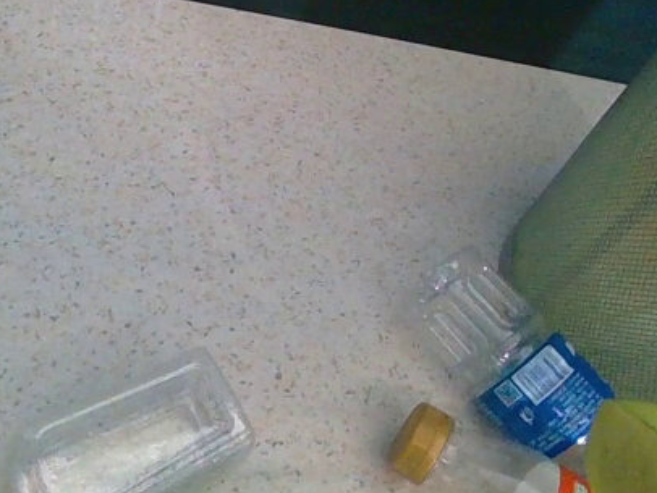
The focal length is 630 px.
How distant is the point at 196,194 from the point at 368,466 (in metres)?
0.20

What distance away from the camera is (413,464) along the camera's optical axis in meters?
0.33

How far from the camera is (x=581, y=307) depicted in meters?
0.39

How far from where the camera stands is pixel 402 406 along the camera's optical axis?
1.281 feet

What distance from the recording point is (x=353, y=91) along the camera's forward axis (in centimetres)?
54.3

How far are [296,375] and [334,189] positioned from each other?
0.15 m

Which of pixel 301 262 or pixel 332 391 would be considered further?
pixel 301 262

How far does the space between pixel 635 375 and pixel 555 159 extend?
253 millimetres

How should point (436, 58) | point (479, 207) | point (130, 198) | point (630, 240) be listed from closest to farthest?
point (630, 240) < point (130, 198) < point (479, 207) < point (436, 58)

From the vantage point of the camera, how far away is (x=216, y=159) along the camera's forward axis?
0.45 m

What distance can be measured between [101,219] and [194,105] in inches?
5.09

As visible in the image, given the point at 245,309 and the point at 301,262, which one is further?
the point at 301,262

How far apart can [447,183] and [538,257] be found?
0.359ft

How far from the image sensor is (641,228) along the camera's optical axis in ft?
1.14

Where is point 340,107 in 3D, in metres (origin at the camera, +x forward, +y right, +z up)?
(0.525, 0.010, 0.117)

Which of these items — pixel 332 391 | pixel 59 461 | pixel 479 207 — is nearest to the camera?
pixel 59 461

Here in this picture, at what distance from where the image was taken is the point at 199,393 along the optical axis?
29.2 centimetres

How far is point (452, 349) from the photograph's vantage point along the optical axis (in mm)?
398

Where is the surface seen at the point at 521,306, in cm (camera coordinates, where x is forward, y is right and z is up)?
(38.1, 11.1, -3.4)

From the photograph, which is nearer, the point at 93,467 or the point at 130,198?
the point at 93,467

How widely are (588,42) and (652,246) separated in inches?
14.70

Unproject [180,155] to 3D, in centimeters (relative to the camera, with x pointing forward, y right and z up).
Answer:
(44.0, -10.6, 6.5)

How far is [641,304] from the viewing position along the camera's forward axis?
0.36 meters
